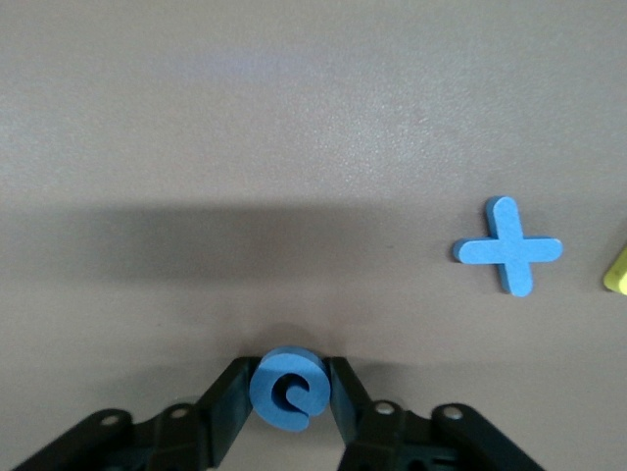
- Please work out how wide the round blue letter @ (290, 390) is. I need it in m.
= 0.031
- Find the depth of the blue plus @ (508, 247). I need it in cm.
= 13.8
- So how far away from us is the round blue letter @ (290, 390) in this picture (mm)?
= 144
